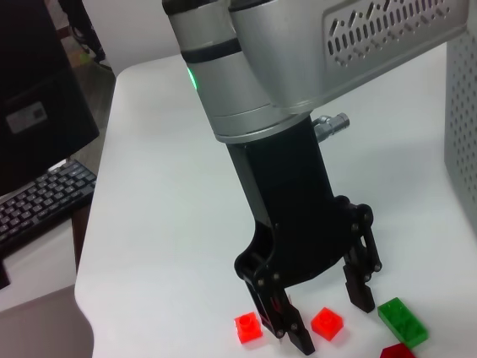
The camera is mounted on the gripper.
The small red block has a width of 19 millimeters.
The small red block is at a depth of 337 millimeters.
